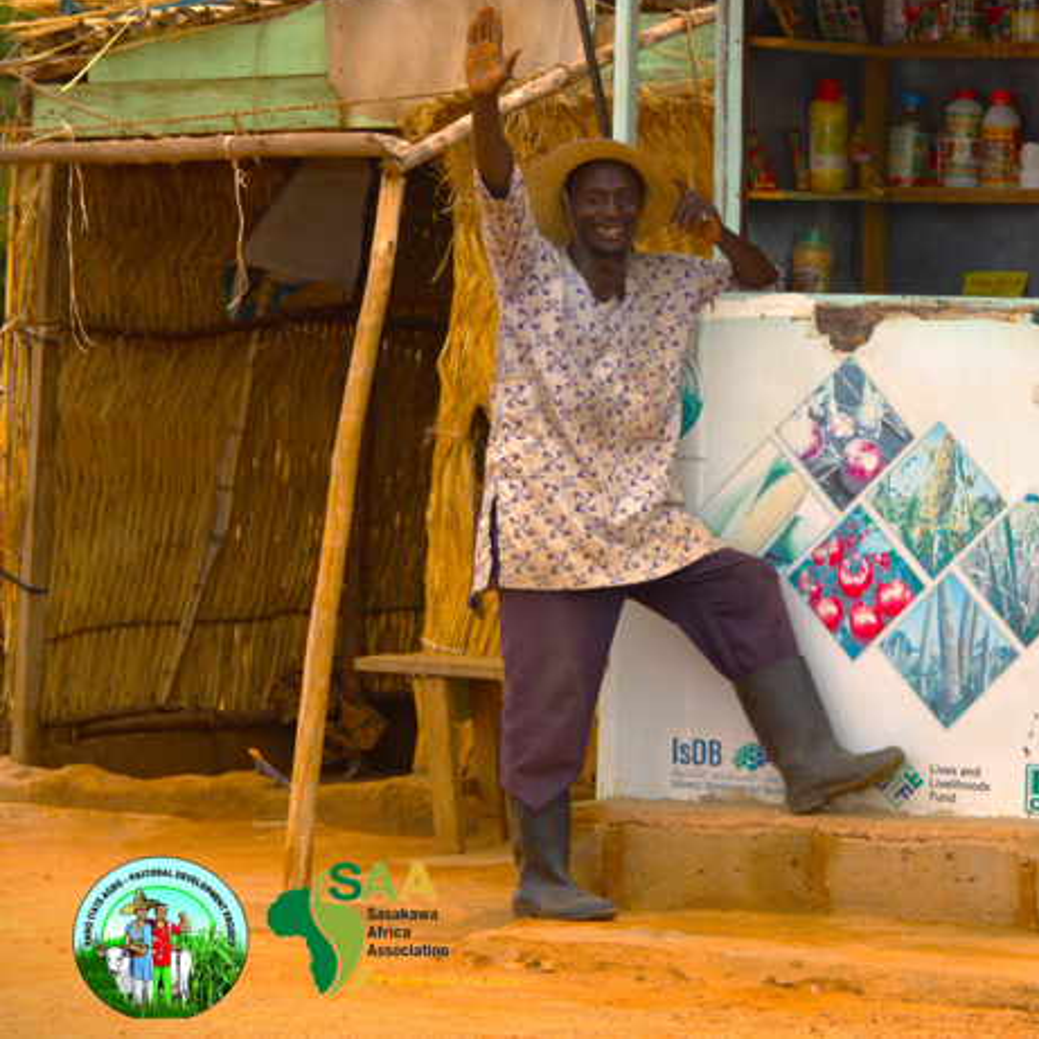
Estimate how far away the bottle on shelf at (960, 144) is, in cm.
1297.7
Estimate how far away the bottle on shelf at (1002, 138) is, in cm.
1293.0
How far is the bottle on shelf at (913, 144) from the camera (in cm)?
1309.4
